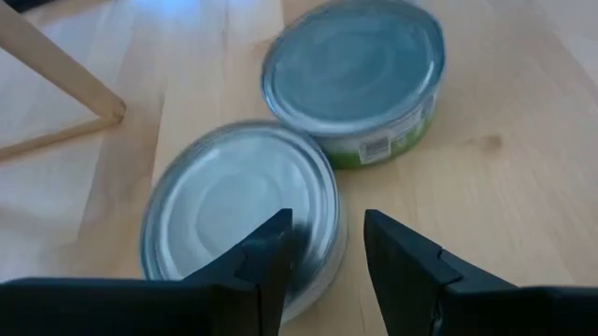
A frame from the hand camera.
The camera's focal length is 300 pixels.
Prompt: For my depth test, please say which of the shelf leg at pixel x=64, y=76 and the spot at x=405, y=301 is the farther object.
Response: the shelf leg at pixel x=64, y=76

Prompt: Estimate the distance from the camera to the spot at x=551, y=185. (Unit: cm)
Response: 12.1cm

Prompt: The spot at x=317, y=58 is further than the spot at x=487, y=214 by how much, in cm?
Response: 2.2cm

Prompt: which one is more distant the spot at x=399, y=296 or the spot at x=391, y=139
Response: the spot at x=391, y=139

